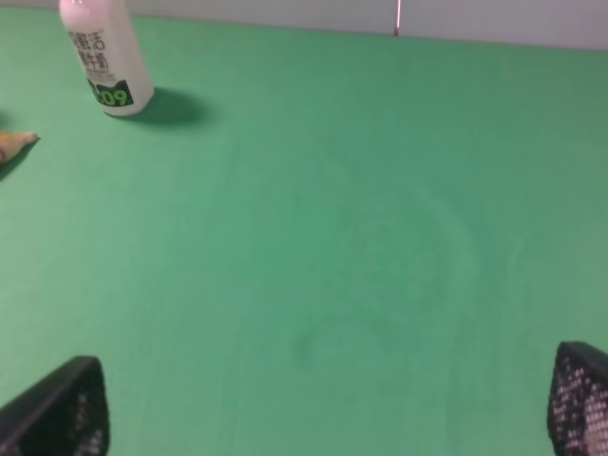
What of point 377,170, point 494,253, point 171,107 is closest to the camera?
point 494,253

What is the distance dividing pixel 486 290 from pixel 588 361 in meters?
0.329

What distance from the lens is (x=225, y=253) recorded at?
46.5cm

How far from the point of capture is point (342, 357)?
39.8cm

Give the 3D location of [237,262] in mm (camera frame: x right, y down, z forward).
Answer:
(-55, 27, 458)

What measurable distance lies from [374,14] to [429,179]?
252 millimetres

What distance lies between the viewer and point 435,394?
378 millimetres

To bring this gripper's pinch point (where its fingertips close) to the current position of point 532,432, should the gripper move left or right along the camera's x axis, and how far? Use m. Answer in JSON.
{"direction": "right", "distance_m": 0.136}

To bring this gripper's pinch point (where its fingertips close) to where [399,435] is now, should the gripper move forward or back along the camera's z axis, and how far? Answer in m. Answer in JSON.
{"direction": "forward", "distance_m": 0.241}

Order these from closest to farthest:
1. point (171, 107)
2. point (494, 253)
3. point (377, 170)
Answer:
point (494, 253), point (377, 170), point (171, 107)

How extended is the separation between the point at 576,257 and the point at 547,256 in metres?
0.021

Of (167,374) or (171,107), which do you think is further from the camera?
(171,107)

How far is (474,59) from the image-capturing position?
62.6 cm

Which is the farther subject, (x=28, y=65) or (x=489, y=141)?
(x=28, y=65)

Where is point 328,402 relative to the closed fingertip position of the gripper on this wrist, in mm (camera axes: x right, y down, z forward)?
(12, 83, 257)

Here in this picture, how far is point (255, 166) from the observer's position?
1.743 ft

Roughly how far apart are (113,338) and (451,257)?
0.852 feet

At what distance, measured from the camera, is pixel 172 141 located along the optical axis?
0.562 metres

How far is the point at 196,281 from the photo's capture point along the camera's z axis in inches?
17.65

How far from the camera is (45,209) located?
19.99 inches

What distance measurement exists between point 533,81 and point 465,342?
1.060ft

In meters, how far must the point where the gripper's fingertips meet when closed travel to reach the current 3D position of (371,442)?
0.263

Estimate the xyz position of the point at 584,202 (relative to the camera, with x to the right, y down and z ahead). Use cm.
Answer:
(22.9, -2.1, 48.1)

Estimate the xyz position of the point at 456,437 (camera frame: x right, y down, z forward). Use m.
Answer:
(0.092, 0.128, 0.359)

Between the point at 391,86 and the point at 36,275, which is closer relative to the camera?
the point at 36,275

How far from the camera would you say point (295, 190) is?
50.8cm
